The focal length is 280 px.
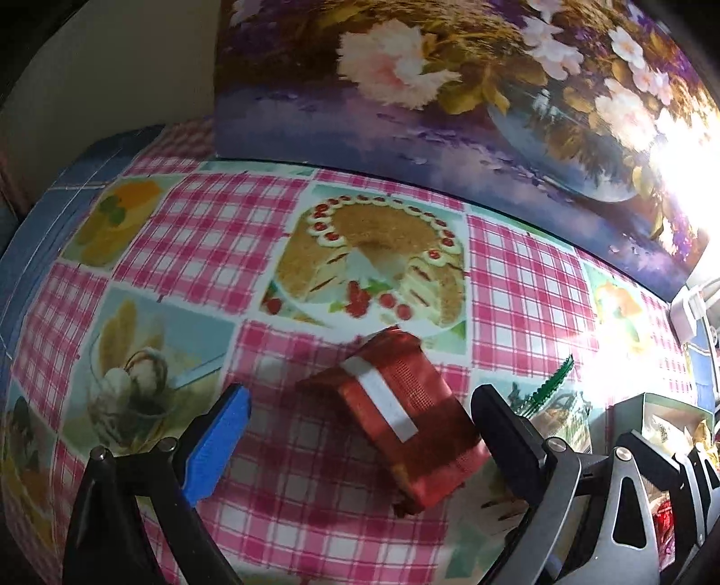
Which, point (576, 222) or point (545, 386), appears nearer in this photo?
point (545, 386)

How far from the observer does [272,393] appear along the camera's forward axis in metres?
0.126

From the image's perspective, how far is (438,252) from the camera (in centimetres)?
17.7

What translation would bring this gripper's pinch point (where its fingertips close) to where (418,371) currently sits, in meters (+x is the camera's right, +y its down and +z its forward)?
(0.025, -0.009, -0.019)

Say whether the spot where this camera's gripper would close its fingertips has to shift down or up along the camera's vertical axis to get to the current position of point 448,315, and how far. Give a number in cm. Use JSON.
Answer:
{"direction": "up", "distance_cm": 3.1}

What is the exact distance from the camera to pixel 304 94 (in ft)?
0.540

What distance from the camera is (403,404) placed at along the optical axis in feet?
0.343

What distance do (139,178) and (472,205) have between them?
1.094ft

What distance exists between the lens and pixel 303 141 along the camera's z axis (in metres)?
0.195

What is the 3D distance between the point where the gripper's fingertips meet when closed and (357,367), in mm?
20

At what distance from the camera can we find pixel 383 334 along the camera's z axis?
13.9 cm

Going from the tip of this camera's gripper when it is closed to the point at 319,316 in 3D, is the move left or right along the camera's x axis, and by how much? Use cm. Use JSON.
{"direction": "left", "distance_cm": 2.1}

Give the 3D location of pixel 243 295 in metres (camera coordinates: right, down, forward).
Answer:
(-0.066, -0.008, 0.149)

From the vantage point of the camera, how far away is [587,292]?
7.04 inches

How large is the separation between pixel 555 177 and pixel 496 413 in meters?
0.202

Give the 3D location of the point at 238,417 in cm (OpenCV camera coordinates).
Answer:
(-4.9, 4.4, 9.9)

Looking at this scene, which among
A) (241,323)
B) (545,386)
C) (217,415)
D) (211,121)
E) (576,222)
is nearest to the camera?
(217,415)

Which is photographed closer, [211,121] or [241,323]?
[241,323]

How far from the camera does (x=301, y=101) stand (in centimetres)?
17.0

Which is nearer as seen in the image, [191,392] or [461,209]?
[191,392]

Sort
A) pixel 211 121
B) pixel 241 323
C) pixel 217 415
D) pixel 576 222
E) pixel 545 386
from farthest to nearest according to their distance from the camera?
pixel 211 121, pixel 576 222, pixel 241 323, pixel 545 386, pixel 217 415

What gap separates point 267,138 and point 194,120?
0.191 metres

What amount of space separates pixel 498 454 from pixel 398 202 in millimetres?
177

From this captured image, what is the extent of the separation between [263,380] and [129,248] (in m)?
0.160

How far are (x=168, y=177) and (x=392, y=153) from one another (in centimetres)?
21.2

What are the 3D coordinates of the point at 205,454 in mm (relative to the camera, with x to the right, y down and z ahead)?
(-49, 46, 69)

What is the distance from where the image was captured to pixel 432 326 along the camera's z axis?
150 mm
